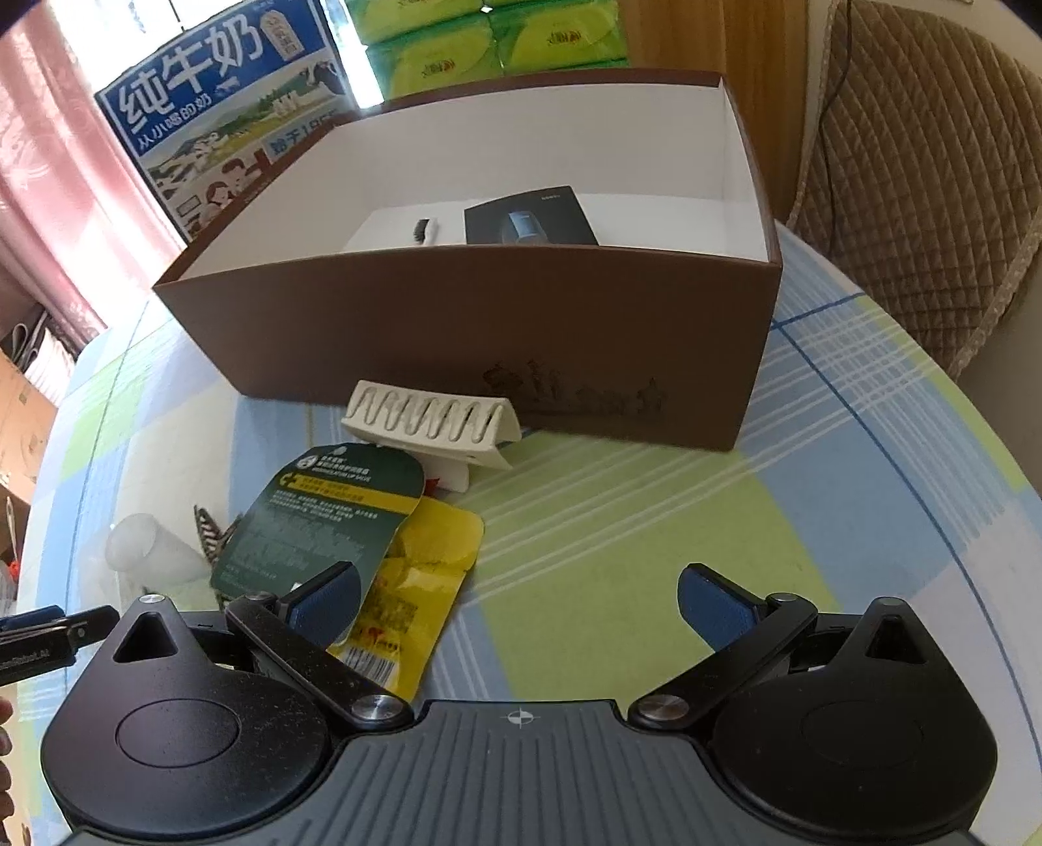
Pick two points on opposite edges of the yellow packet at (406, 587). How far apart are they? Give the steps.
Physical size ≈ 3.8 cm
Edges: (379, 571), (449, 613)
Size in pixels = √((449 - 379)² + (613 - 571)²) = 82 px
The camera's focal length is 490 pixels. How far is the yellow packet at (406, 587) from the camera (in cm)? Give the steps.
Distance from the camera = focal length × physical size / size in pixels = 490 × 3.8 / 82 = 22.7 cm
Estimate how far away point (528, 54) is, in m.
0.38
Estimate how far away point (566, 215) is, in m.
0.29
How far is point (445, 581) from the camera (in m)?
0.22
